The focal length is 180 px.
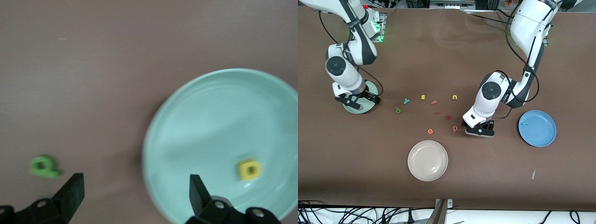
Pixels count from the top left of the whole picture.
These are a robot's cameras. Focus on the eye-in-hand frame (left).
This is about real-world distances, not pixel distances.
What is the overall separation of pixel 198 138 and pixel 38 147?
0.197 m

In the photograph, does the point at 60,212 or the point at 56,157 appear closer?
the point at 60,212

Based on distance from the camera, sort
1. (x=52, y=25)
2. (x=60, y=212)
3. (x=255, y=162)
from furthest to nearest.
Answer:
(x=255, y=162) → (x=52, y=25) → (x=60, y=212)

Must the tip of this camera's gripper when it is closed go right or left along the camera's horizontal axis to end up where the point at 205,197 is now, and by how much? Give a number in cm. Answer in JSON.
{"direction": "right", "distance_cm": 4.6}

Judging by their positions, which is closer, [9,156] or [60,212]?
[60,212]

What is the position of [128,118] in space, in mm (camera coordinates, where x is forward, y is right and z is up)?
(219, -26, -7)

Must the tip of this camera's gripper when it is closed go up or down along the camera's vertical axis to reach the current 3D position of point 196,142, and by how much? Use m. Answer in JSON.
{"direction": "up", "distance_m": 0.023}

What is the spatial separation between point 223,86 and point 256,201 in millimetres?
154

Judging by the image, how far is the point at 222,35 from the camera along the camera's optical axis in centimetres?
21.1

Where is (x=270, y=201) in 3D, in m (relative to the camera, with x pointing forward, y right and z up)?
(0.224, 0.152, -0.112)

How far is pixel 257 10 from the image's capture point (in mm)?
209

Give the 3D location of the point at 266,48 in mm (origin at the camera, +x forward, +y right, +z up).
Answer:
(214, 140, 77)

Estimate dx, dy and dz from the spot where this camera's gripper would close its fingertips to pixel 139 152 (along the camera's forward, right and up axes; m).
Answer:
(0.061, -0.002, 0.010)

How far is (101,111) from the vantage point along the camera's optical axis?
0.217 m

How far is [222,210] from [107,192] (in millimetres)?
167

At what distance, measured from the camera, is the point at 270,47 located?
0.214 meters

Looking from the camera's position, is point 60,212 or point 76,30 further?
point 76,30

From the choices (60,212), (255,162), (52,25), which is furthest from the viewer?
(255,162)

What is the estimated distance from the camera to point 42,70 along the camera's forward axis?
0.209m

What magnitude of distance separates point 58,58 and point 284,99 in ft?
0.871

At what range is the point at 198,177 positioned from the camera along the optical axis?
0.139 metres

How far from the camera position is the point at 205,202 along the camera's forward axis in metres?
0.113

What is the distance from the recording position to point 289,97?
201 millimetres

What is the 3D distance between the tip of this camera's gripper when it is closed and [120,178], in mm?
73

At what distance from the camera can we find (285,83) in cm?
22.0

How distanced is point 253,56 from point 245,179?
15.2 centimetres

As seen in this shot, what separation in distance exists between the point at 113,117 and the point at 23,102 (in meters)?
0.109
